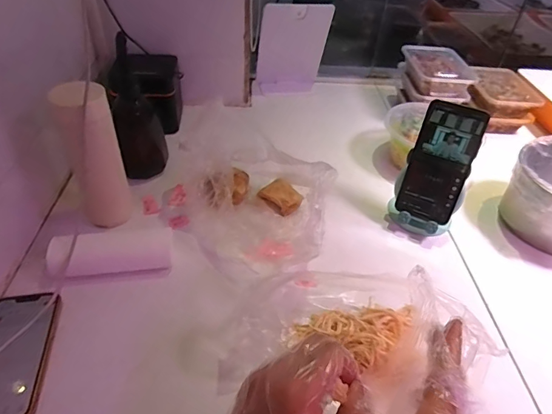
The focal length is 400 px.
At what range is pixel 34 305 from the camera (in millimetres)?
465

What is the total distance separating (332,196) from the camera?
64.2cm

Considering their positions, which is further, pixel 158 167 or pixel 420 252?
pixel 158 167

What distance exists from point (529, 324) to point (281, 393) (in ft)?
1.306

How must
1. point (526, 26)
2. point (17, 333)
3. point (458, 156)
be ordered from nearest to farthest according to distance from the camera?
point (17, 333), point (458, 156), point (526, 26)

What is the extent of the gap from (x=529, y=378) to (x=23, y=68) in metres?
0.829

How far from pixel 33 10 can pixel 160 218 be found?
1.254ft

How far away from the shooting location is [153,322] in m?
0.476

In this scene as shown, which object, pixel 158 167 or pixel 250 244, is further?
pixel 158 167

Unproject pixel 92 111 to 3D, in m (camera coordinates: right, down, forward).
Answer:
(-0.212, -0.110, 0.467)

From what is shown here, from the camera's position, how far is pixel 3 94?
63.2 centimetres

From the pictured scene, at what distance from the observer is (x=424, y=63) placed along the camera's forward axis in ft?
2.751

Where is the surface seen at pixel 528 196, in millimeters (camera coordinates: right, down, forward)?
(359, -15, 576)

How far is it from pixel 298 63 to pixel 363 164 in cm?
33.1

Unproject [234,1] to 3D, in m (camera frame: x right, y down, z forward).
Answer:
(-0.078, -0.384, 0.758)

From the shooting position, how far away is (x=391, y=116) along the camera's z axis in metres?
0.734

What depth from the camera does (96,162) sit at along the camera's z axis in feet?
1.683

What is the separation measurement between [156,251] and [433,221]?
0.388m

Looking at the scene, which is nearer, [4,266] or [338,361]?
[338,361]

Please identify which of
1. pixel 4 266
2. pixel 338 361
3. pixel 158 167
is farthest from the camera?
pixel 158 167

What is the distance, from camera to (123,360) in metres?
0.438

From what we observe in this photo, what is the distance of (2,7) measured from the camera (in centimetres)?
57.0

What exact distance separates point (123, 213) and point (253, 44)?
48.7 centimetres
